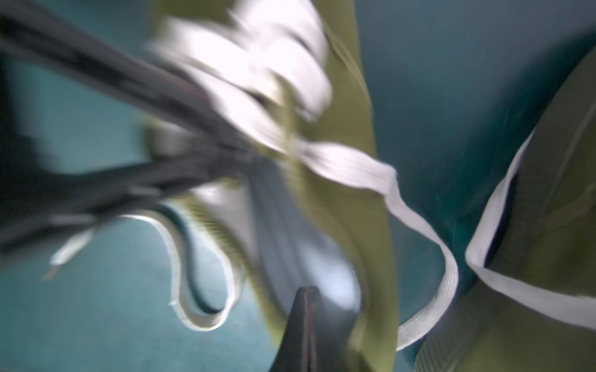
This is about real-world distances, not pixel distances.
The direct distance between the point at (83, 155) and the point at (132, 280) works out to 9.6 cm.
The depth of the point at (83, 155) is 15.3 cm.
From the viewpoint of this photo, the point at (132, 280) is 16.6 cm away.
Looking at the point at (409, 143) and the point at (74, 266), the camera sits closer to the point at (409, 143).
In camera coordinates, the point at (185, 355) has a depth of 17.3 cm.
